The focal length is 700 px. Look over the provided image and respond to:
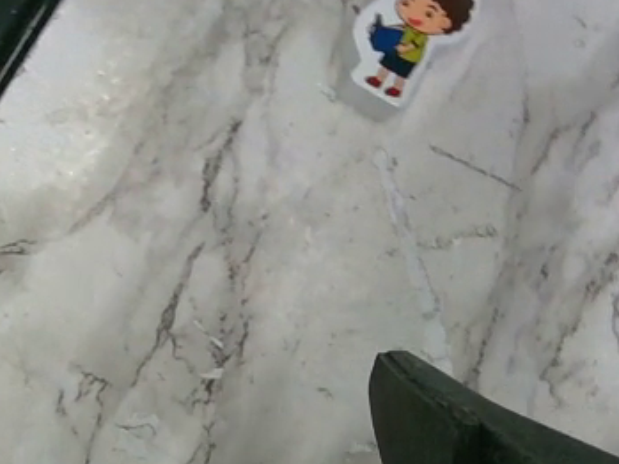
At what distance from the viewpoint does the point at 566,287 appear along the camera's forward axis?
234 mm

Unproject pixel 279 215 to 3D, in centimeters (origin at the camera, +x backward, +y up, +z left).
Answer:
(-21.8, 0.5, 1.0)

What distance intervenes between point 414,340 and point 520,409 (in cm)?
4.1

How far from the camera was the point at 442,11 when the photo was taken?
0.219 metres

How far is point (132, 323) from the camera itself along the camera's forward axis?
0.676 ft

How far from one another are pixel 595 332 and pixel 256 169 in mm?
120

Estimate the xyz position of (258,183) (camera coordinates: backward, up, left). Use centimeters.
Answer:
(-21.8, 1.5, 1.6)

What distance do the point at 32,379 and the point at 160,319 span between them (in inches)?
1.67

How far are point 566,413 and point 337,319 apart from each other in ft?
0.261

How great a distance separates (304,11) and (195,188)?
0.066 m

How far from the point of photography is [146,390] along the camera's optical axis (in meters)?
0.205

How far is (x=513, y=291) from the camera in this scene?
23.1 centimetres

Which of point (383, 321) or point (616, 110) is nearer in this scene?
point (383, 321)

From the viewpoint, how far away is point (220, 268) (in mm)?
213

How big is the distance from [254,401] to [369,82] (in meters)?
0.101

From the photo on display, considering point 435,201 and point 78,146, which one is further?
point 435,201

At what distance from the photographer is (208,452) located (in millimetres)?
207

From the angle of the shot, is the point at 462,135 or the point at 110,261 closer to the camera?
the point at 110,261

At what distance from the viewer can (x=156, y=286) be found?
20.9 centimetres

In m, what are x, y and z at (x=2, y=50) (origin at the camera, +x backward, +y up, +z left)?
(-0.207, 0.056, 0.094)

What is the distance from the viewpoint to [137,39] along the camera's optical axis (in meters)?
0.215
